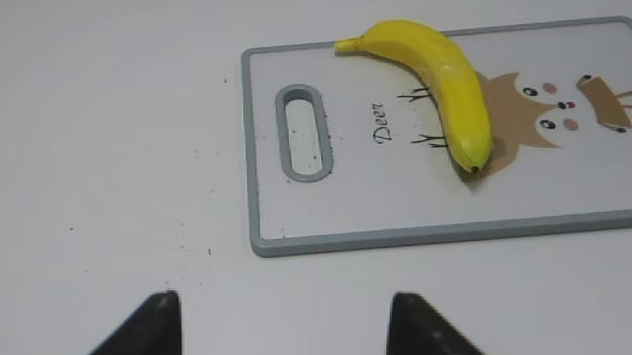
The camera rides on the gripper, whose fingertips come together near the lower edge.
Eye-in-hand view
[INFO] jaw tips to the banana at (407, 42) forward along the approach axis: 40.8 centimetres
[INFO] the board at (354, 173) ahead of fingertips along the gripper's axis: 31.9 centimetres
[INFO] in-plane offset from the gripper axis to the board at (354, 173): 5.7 centimetres to the right, 7.9 centimetres down
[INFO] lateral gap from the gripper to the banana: 10.8 centimetres to the right
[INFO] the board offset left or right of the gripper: 5.7 centimetres to the right
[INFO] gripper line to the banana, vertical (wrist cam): 0.7 centimetres up
